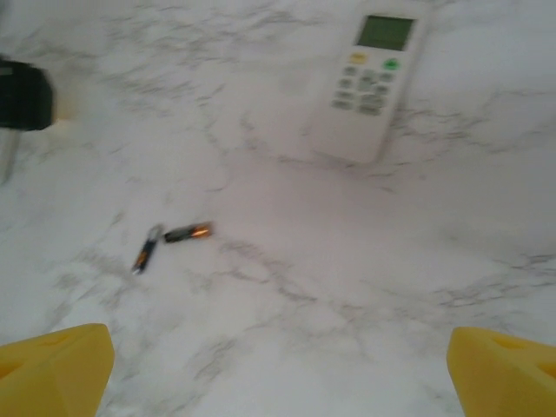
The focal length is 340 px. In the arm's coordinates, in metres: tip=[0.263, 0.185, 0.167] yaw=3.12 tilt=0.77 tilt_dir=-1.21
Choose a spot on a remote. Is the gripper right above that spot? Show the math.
Remote: pixel (387, 30)
Going straight down, the gripper lands at: (357, 321)
Offset right in the image ≈ 0.037 m
Offset up in the image ≈ 0.209 m
Image right, in the arm's axes = (cos(yaw), sin(yaw)) = (cos(3.12), sin(3.12)) = (-1.000, 0.022)
Image up, in the arm's axes = (-sin(yaw), cos(yaw)) = (-0.022, -1.000)
Move = offset right · image right + offset up · image up = 0.037 · (-1.000, 0.022) + 0.209 · (-0.022, -1.000) = (-0.042, -0.208) m
New position = tip + move = (0.263, 0.185) + (-0.042, -0.208) = (0.221, -0.023) m
Distance to move = √((-0.042)² + (-0.208)²) = 0.212 m
Lined up (within 0.02 m)? 0.212 ≥ 0.02, so no
